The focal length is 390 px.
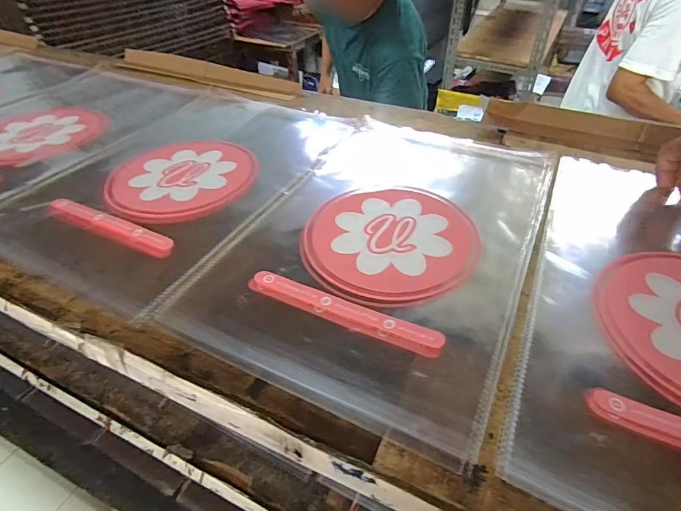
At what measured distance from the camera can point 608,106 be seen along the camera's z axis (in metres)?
1.29

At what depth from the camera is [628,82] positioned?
3.840 ft

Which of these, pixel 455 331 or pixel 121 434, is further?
pixel 121 434

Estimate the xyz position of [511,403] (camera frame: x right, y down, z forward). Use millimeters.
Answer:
(108, 93, 237)

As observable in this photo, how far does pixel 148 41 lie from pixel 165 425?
2.29 meters

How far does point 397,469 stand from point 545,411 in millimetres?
100

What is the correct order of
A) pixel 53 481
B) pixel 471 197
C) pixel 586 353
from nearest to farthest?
pixel 586 353 < pixel 471 197 < pixel 53 481

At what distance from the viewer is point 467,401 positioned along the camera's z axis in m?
0.24

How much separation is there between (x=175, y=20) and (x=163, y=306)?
257.4 cm

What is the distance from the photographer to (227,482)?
0.54m

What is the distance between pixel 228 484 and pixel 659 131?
28.41 inches

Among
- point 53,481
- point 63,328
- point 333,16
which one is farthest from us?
point 53,481

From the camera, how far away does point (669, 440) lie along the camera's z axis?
0.717 ft

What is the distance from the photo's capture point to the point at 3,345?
724mm

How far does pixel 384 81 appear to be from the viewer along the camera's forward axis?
1.18 meters

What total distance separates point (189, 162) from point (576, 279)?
0.43 meters

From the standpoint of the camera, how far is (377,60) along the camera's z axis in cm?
117.9

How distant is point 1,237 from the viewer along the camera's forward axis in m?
0.39

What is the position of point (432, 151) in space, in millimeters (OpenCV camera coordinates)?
(117, -131, 482)

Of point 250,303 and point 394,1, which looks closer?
point 250,303

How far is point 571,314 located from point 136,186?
0.45 metres

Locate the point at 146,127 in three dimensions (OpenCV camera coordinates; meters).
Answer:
(-0.277, -0.185, 0.577)

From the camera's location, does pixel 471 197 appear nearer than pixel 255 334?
No
